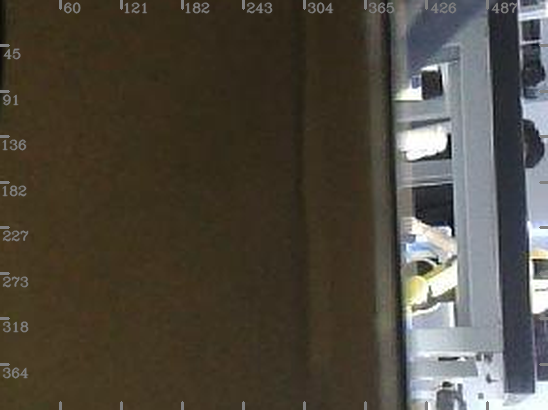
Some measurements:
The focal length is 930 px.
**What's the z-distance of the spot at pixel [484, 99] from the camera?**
Measured from the camera, the spot at pixel [484, 99] is 61.0 centimetres away.

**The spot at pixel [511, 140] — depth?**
Relative to the camera, the spot at pixel [511, 140] sits at a depth of 60.1 centimetres.

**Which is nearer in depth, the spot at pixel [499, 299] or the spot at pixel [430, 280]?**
The nearer to the camera, of the spot at pixel [499, 299] and the spot at pixel [430, 280], is the spot at pixel [499, 299].

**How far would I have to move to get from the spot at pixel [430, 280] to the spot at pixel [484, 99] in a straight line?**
The spot at pixel [484, 99] lies at a distance from the spot at pixel [430, 280] of about 17.1 centimetres.

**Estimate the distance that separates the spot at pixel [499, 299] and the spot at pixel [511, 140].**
The spot at pixel [499, 299] and the spot at pixel [511, 140] sit about 10.1 centimetres from each other.

